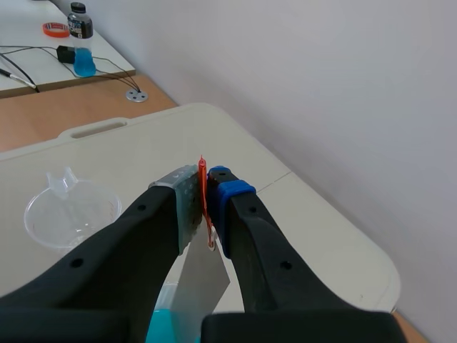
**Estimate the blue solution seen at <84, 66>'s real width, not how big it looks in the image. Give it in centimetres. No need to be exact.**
About 6 cm

